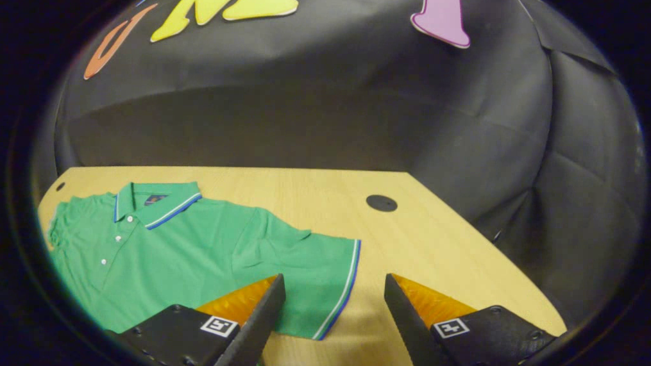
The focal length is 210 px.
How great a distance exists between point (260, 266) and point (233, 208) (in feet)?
0.391

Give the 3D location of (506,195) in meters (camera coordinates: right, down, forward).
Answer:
(0.490, 0.034, 0.395)

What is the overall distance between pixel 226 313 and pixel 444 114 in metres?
0.498

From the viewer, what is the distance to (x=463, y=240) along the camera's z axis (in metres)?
0.245

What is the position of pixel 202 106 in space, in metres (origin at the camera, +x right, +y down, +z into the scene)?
(-0.233, -0.164, 0.309)

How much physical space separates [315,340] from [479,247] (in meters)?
0.264

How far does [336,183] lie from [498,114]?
1.457 feet

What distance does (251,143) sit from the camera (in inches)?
14.81

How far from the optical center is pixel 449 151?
415 mm

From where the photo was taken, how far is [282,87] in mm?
316

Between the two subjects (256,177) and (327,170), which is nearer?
(256,177)

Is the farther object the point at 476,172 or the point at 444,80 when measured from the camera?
the point at 476,172

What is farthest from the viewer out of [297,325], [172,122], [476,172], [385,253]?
[476,172]

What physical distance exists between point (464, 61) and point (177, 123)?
24.41 inches

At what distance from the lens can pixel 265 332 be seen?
3.26 inches

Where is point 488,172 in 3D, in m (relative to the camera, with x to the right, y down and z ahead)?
(0.406, -0.035, 0.395)

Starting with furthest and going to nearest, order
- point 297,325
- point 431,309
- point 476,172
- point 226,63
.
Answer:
point 476,172
point 226,63
point 297,325
point 431,309

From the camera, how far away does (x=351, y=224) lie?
272 millimetres

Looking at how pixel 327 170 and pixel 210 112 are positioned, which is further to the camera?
pixel 327 170

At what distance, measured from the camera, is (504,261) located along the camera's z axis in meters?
0.191

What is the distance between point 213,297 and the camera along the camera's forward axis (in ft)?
0.434

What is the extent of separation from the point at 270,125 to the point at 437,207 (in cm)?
35.2

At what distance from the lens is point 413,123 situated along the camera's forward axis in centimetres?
38.9
